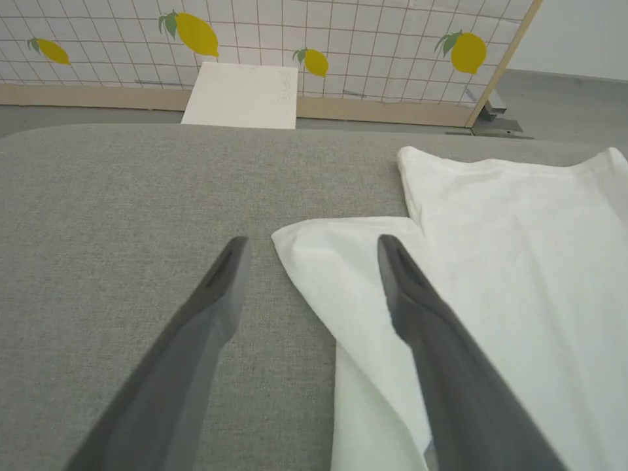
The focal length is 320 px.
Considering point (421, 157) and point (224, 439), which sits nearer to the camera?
point (224, 439)

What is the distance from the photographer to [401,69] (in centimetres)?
73.0

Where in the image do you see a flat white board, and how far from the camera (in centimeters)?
[243,94], 66.1 centimeters

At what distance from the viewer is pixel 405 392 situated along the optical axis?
18.1 cm

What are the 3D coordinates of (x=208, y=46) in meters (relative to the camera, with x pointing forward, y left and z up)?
(0.675, 0.232, 0.416)

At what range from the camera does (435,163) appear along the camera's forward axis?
27.1cm

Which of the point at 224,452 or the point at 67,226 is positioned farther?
the point at 67,226

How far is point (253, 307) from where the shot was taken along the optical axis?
0.200 m

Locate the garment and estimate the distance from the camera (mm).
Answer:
[546, 261], 234 mm

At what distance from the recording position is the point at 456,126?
86.9cm

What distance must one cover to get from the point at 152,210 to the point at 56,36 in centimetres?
72.8

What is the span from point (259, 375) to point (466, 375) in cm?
13.9

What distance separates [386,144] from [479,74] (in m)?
0.612

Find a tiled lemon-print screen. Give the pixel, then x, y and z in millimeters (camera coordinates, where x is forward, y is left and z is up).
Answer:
[341, 39], at (670, -58, 420)

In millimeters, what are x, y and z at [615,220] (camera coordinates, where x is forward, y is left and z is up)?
(265, -248, 12)

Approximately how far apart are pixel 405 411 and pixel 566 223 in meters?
0.200

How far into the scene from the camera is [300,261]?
0.217 meters

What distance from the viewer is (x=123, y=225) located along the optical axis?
0.228 meters

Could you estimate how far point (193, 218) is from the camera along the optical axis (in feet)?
0.769

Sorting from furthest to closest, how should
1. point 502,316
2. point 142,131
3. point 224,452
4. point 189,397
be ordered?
point 142,131
point 502,316
point 224,452
point 189,397
